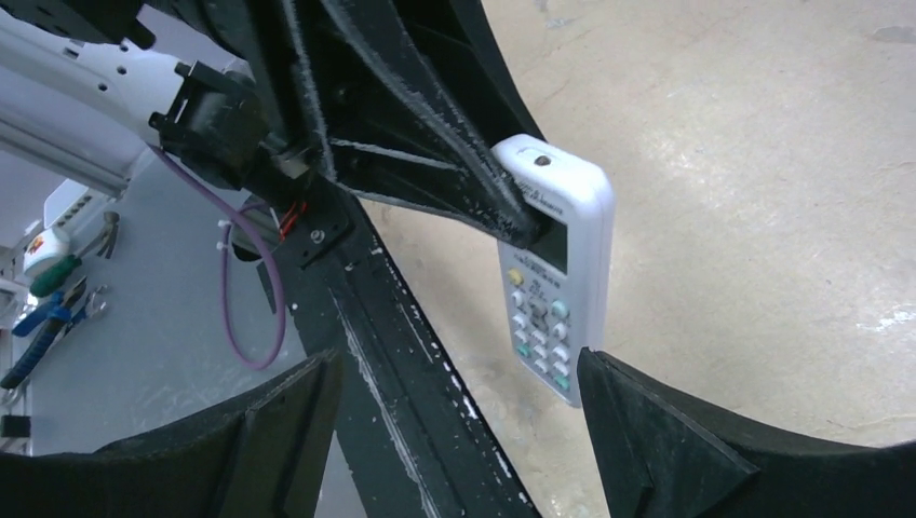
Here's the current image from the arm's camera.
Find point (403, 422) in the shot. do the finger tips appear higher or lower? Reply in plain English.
The finger tips are higher in the shot.
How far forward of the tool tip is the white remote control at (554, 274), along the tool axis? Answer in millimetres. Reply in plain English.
Ignoring sideways offset, the white remote control at (554, 274) is ahead of the fingertips along the gripper's axis by 30 mm.
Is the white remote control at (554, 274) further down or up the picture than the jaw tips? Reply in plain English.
In the picture, the white remote control at (554, 274) appears further up.
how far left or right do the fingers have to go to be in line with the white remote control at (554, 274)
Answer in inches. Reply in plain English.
Measured left/right from the fingertips, the white remote control at (554, 274) sits 1.3 in to the right.
